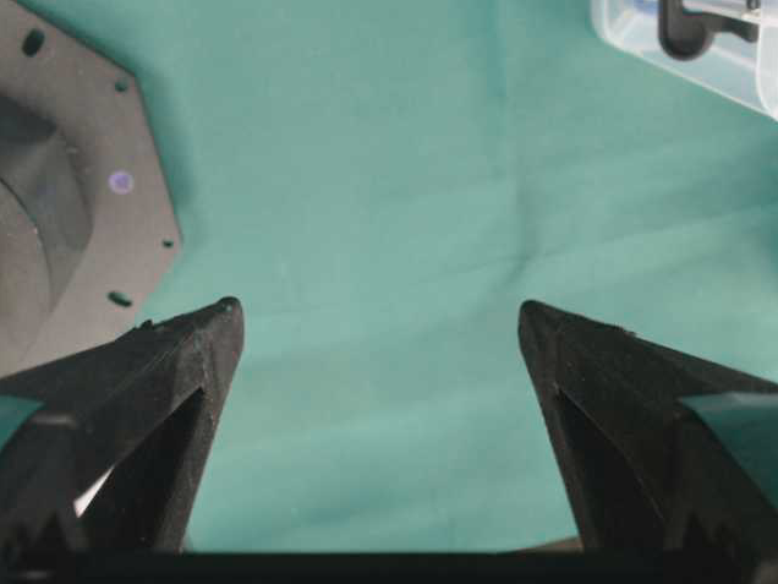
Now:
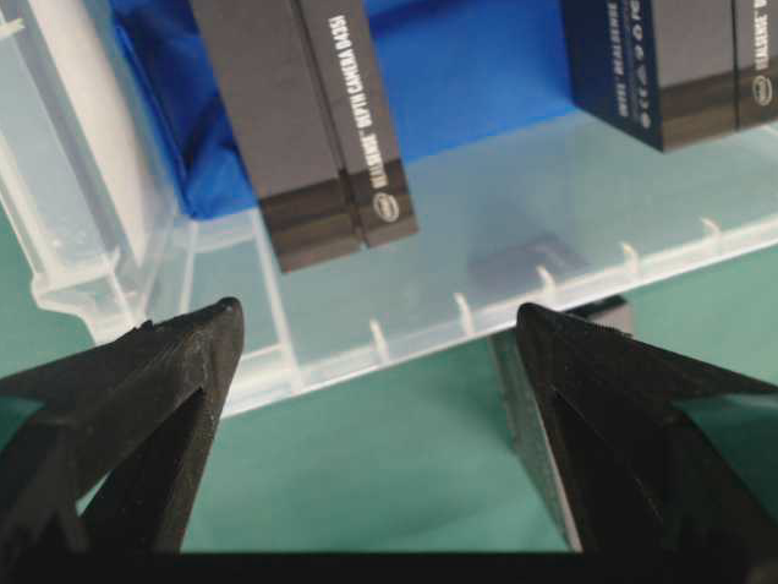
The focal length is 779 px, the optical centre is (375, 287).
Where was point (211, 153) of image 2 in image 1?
out of view
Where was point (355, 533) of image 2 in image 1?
hidden
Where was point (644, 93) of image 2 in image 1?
out of view
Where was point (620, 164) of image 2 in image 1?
out of view
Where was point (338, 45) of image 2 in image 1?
out of view
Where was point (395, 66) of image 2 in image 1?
out of view
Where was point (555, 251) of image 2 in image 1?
out of view
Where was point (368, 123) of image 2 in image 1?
out of view
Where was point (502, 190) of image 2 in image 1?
out of view
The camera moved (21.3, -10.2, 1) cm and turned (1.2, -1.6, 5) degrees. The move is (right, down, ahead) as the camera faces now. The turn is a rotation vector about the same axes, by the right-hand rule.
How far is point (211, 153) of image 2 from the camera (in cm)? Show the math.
Match in image 1: out of view, so can't triangulate
Estimated depth ≈ 35.3 cm
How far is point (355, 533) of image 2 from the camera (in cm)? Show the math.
Match in image 1: hidden, so can't triangulate
Estimated depth ≈ 48.4 cm
